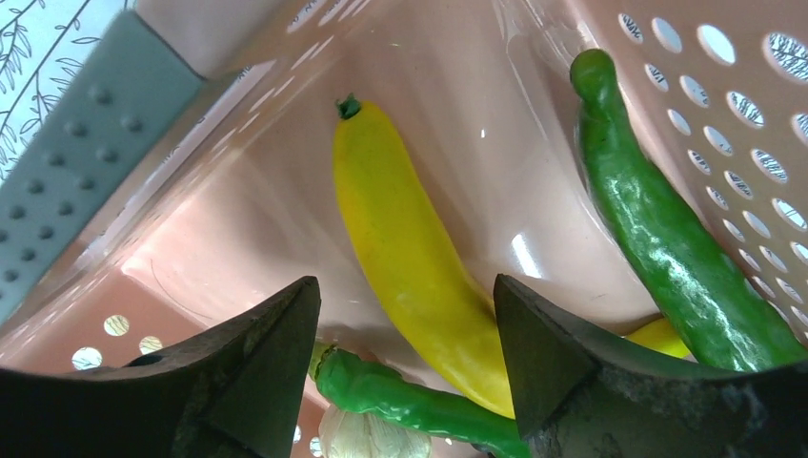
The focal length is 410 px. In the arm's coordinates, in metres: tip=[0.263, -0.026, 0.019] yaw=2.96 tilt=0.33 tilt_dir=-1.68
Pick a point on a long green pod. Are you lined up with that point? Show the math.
Long green pod: at (736, 334)
Where the gripper would land: (405, 284)
Gap right in the picture ~ 0.110 m
Gap up in the picture ~ -0.006 m
Picture right, in the arm's axes = (cos(yaw), sin(yaw)) = (cos(2.96), sin(2.96)) = (-0.984, 0.181)
Picture up, in the arm's axes = (-sin(yaw), cos(yaw)) = (-0.181, -0.984)
Move = gap right * picture right + gap up * picture up = 0.110 * (-0.984, 0.181) + (-0.006) * (-0.181, -0.984) = (-0.107, 0.026) m
New position = tip + move = (0.263, -0.026) + (-0.107, 0.026) = (0.156, 0.000) m
Length of the move = sqrt((-0.107)**2 + 0.026**2) = 0.110 m
Lined up (within 0.02 m)? 0.110 >= 0.02, so no
